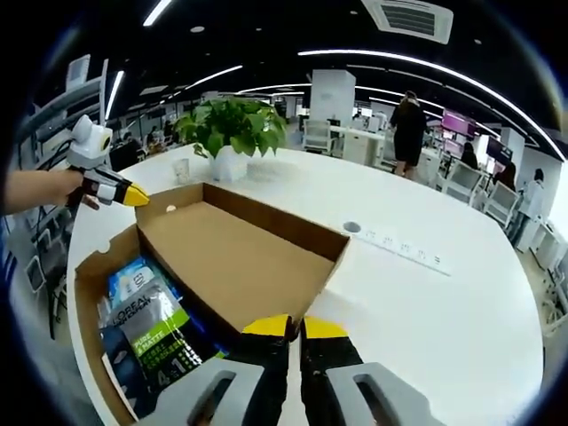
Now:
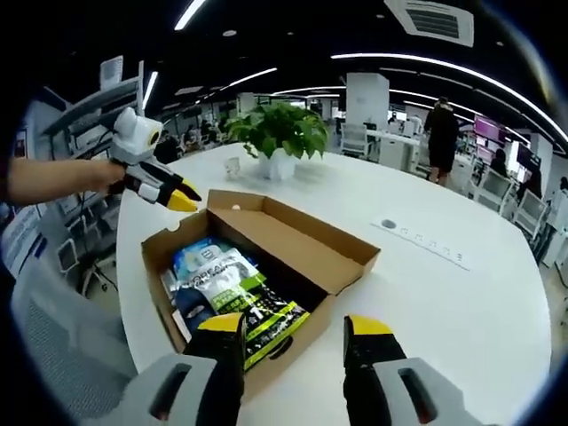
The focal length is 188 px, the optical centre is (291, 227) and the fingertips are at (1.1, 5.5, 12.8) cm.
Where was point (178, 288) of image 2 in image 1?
[106, 326]
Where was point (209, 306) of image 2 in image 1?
[131, 352]
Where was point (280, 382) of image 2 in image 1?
out of view
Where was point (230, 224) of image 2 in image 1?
[154, 243]
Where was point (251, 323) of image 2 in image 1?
[174, 377]
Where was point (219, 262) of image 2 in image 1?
[143, 293]
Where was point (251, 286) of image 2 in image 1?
[181, 322]
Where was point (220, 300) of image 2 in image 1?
[141, 345]
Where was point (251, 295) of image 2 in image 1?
[181, 334]
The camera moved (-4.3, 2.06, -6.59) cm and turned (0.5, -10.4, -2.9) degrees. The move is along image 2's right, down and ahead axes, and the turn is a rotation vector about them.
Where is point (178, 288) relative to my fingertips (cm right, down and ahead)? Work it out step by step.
Match in image 1: (106, 326)
Lens distortion: too large to triangulate
Depth by eye ~ 21.1 cm
Right of the camera ~ -15.2 cm
Down from the camera ~ 8.3 cm
Offset = (right, down, depth) - fingertips = (-15.2, 8.3, 21.1) - (1.1, 5.5, 12.8) = (-16.3, 2.8, 8.3) cm
Between the fingers? no
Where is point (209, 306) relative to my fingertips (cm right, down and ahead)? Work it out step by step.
Match in image 1: (131, 352)
Lens distortion: too large to triangulate
Depth by eye ~ 18.9 cm
Right of the camera ~ -9.6 cm
Down from the camera ~ 9.2 cm
Offset = (right, down, depth) - fingertips = (-9.6, 9.2, 18.9) - (1.1, 5.5, 12.8) = (-10.7, 3.7, 6.1) cm
Between the fingers? no
